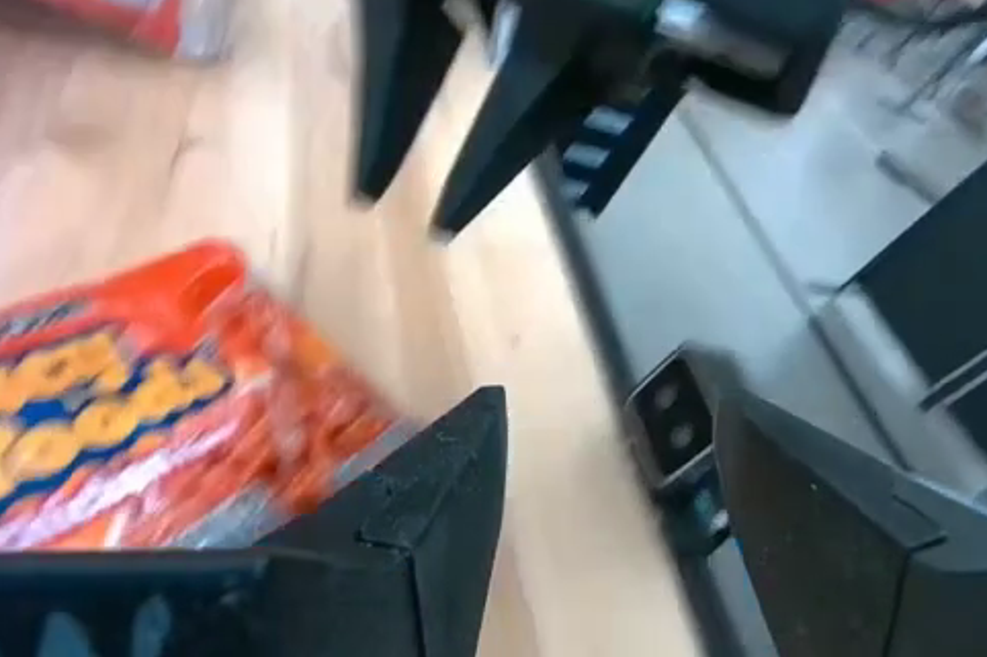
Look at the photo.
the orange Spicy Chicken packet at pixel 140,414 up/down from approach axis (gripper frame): 1.1 inches down
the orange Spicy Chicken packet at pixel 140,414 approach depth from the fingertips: 1.8 inches
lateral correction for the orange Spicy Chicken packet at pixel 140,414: Left
